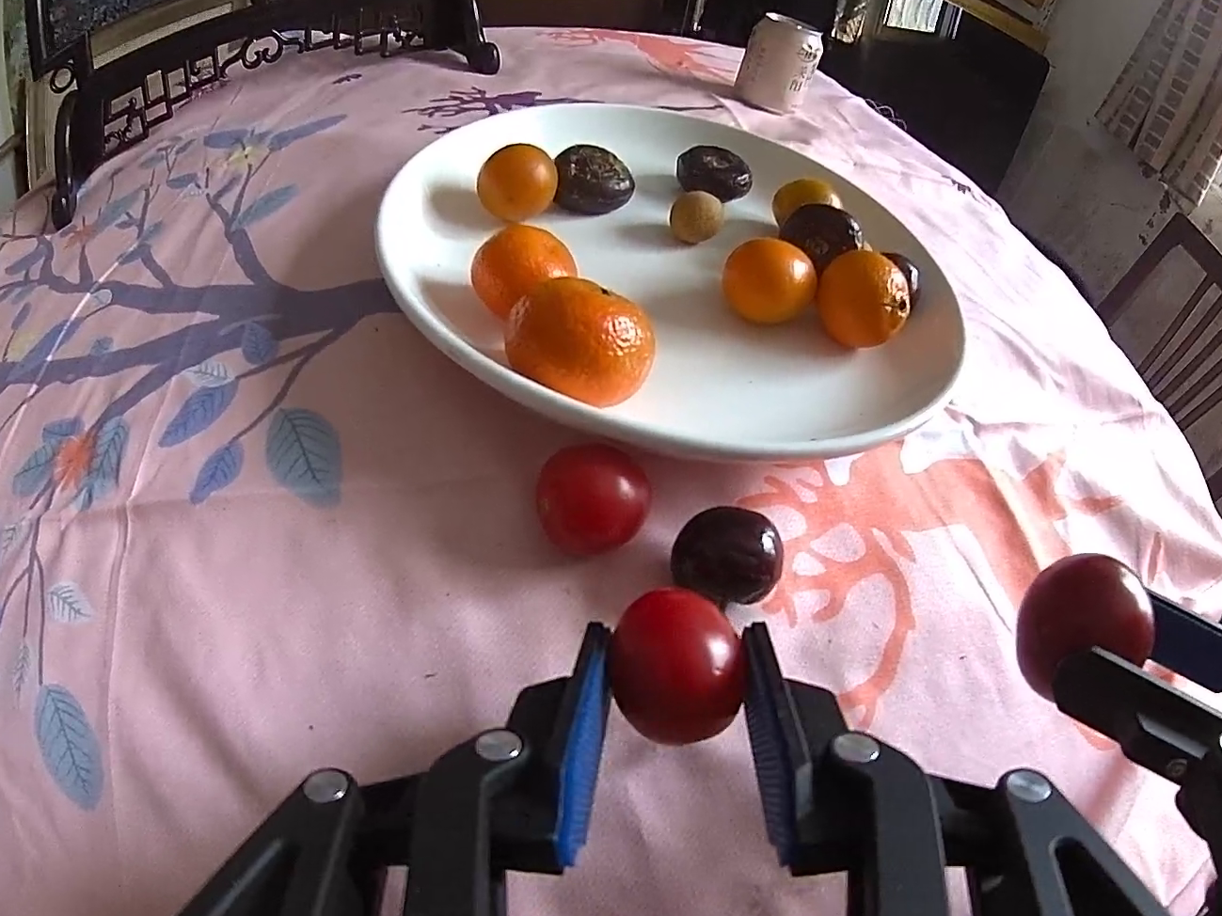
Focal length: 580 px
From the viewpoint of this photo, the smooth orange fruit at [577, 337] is 0.153 m away.
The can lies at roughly 0.392 m from the camera.
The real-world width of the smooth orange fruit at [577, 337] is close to 0.044 m.
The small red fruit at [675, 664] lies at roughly 0.108 m from the camera.
